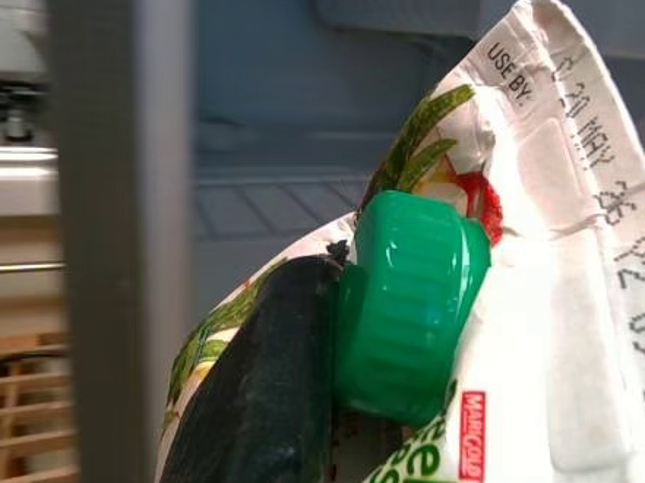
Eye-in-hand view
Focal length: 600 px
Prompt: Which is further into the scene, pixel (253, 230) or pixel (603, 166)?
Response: Pixel (253, 230).

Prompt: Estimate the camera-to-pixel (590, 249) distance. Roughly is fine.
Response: 0.07m.

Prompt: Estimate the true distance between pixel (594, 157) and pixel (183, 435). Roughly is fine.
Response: 0.06m.

